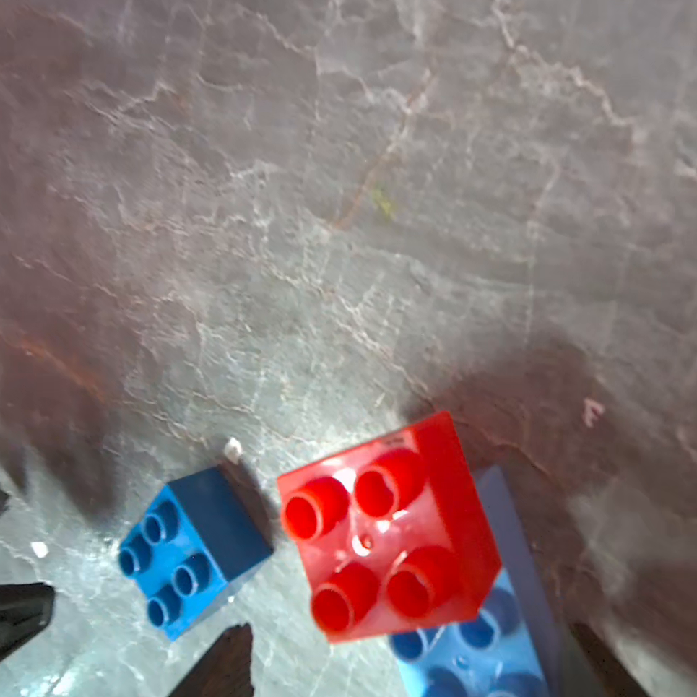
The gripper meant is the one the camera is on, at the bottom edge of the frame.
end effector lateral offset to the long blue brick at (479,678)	1.6 centimetres right
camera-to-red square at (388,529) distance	9.2 centimetres
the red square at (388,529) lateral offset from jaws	0.3 centimetres left
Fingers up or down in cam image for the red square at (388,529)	Up
